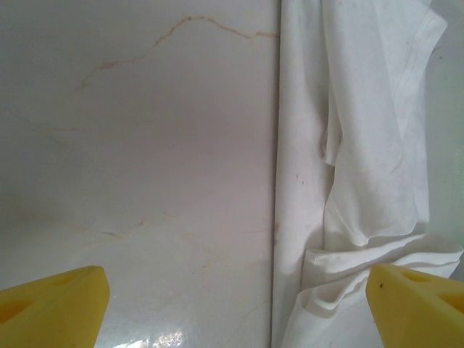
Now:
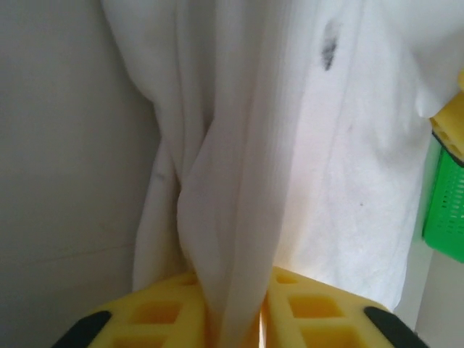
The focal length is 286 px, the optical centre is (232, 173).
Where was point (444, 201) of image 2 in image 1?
out of view
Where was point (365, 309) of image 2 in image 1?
on the gripper
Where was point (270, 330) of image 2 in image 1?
on the gripper
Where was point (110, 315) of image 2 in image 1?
on the gripper
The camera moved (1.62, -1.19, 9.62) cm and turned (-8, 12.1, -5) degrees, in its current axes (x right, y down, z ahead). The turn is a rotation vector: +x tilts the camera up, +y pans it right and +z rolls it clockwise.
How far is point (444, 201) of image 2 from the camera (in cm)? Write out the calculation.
Match in image 1: out of view, so can't triangulate
Estimated depth ≈ 39.7 cm
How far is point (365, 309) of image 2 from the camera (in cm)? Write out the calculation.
Match in image 1: it moves with the camera, so can't triangulate
Estimated depth ≈ 6.3 cm
